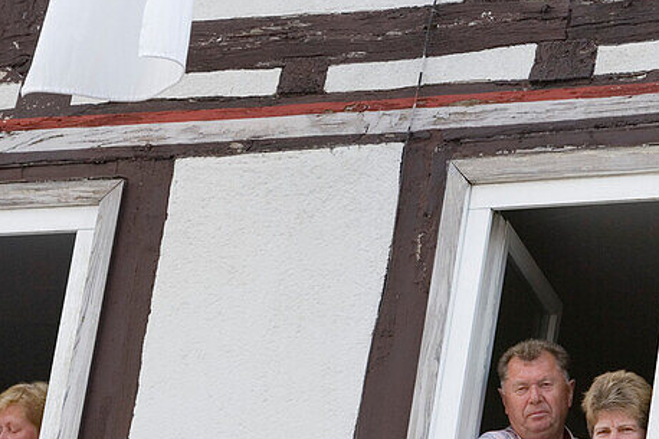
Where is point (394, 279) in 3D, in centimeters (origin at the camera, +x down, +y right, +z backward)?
(19, 21, -1741)

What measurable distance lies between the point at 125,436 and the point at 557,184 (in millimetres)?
1599

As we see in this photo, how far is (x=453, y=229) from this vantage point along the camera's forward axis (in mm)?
17421

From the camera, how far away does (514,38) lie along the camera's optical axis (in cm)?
1782

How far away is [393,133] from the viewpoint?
17.8 metres

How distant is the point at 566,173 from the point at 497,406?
8.42 feet

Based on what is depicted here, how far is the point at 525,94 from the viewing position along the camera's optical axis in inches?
694

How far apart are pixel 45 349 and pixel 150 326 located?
463cm

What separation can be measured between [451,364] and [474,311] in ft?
0.70

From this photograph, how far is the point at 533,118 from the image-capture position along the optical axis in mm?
17531

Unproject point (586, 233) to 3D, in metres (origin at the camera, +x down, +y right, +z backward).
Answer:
(0.05, 0.86, -18.21)

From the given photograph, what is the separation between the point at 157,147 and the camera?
18.3 m

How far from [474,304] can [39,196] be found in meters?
1.90

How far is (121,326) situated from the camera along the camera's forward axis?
1783cm

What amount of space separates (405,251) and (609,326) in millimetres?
2506

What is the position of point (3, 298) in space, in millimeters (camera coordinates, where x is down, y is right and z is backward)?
(306, -1259, -21162)

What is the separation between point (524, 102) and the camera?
57.7ft

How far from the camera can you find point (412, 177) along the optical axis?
1765 cm
